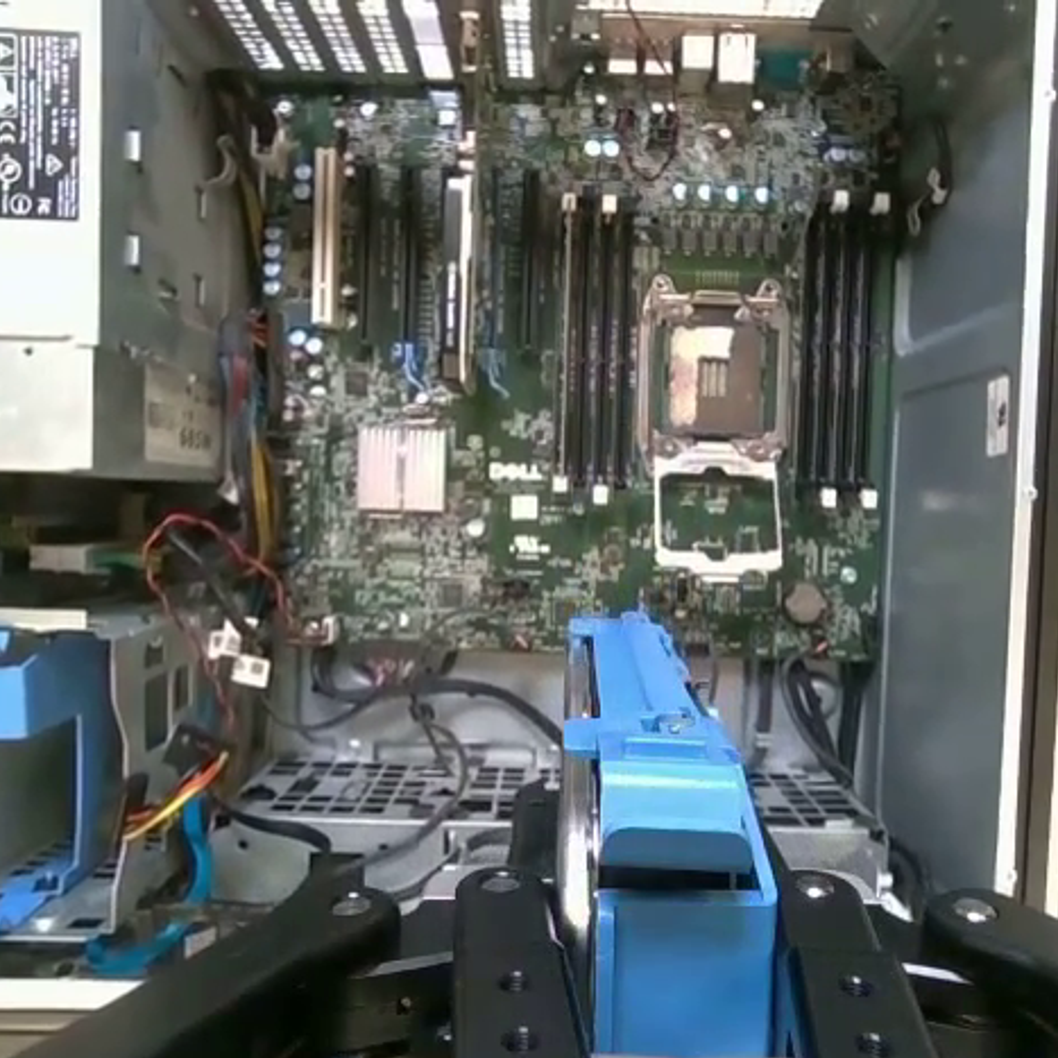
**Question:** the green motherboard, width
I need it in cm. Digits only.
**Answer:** 31.3

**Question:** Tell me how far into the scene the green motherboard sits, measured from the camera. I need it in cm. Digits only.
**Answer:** 45.4

